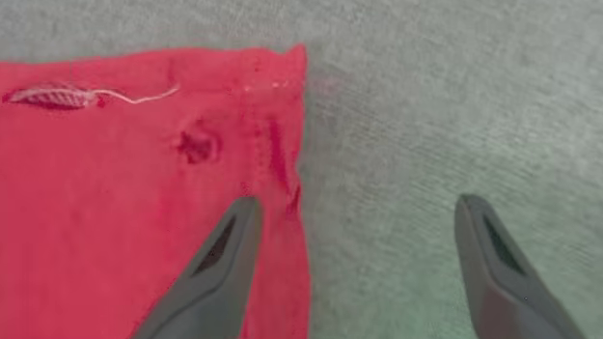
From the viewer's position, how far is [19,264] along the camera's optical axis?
0.445ft

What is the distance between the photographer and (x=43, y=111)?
0.454 feet

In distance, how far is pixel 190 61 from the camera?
137 millimetres

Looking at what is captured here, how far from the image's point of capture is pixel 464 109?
5.47 inches

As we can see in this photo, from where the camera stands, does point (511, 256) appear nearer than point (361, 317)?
Yes

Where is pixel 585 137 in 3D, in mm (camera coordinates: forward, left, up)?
(138, -86, 9)

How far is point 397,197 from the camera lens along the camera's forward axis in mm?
137

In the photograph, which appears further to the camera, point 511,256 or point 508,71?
point 508,71

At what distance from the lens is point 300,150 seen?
138mm

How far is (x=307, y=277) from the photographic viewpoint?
0.135m

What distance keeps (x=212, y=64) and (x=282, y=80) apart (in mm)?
20

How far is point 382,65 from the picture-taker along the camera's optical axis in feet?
0.462

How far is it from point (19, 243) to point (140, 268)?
0.108 ft

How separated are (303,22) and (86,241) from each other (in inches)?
3.37

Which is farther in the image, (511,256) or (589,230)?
(589,230)

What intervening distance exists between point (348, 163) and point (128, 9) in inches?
3.17

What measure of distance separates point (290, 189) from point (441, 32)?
0.066 metres

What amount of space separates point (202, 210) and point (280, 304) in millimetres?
33

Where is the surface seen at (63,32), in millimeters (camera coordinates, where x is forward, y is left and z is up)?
(146, 70, 41)

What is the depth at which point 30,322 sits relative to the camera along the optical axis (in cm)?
13.4

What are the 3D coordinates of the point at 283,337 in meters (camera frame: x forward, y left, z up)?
(0.135, 0.004, -0.045)
